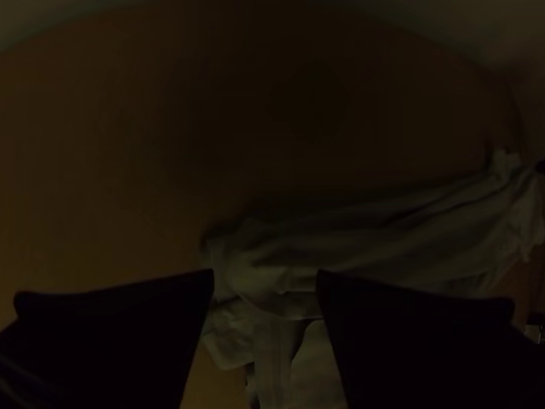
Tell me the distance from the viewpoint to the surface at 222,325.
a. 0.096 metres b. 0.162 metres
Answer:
b. 0.162 metres
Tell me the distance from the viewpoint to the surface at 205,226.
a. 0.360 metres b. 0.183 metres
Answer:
b. 0.183 metres
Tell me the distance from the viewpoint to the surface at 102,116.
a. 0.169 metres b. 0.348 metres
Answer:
a. 0.169 metres
